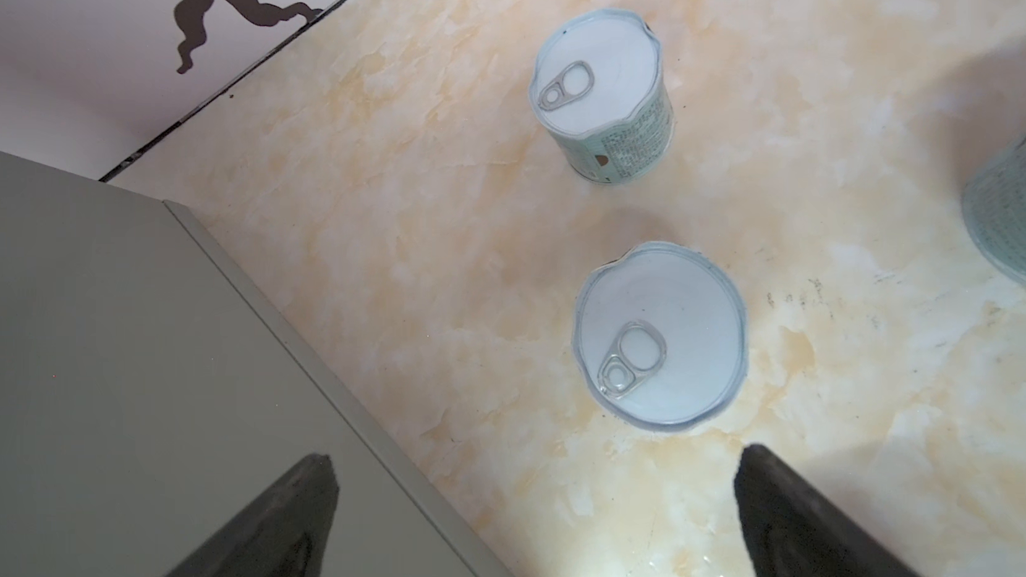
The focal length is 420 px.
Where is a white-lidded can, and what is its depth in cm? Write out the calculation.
Position in the image: (597, 91)
Edge pixels: (533, 109), (663, 86)
Size in pixels = √((663 − 533)² + (109 − 86)²) = 132 px
Real size ≈ 7.0 cm
Depth = focal length × real size ÷ size in pixels = 420 × 7.0 ÷ 132 = 22.3 cm
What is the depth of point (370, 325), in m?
0.318
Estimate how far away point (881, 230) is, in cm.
20.5
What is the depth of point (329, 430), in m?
0.262
